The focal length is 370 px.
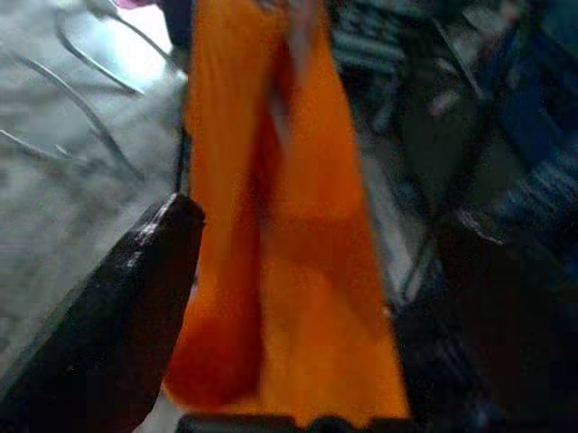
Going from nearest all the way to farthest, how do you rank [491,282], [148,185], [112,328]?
1. [112,328]
2. [491,282]
3. [148,185]

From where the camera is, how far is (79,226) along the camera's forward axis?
91.1 centimetres

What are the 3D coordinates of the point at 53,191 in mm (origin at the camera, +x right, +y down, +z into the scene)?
(-614, -56, 951)

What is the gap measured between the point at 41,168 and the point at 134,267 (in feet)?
3.696

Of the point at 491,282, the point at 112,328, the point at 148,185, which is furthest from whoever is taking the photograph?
the point at 148,185

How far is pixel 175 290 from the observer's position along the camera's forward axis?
0.266 feet

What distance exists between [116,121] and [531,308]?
3.273 ft

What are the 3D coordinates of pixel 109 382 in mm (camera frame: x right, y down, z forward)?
(-30, 28, 60)

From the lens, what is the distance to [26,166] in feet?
3.206

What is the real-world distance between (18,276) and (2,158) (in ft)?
1.210

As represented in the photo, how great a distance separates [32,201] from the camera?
0.923 meters

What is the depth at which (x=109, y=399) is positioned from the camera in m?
0.061

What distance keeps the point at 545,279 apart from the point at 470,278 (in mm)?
20

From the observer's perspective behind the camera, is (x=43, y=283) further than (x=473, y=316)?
Yes

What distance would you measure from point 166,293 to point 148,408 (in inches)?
0.89

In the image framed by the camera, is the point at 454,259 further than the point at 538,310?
Yes

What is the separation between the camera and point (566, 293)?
64 millimetres

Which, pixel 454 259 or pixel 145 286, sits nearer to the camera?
pixel 145 286

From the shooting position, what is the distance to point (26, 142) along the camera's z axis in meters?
1.022

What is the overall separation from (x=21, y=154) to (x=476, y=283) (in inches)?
47.55

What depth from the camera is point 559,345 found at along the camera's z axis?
62 millimetres

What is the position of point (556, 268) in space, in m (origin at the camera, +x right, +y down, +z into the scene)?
(0.052, 0.011, 0.070)

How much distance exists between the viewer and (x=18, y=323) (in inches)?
29.79
